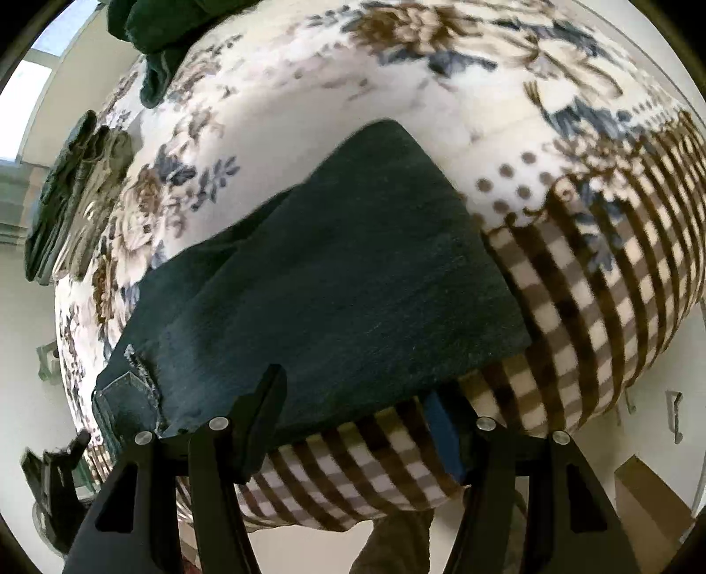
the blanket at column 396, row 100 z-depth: 17.2cm
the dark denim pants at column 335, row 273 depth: 16.4cm
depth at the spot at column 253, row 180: 21.8cm
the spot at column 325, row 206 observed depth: 16.7cm
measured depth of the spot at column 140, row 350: 25.7cm
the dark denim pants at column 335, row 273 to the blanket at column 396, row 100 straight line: 15.3cm
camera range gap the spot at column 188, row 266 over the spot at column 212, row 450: 16.1cm
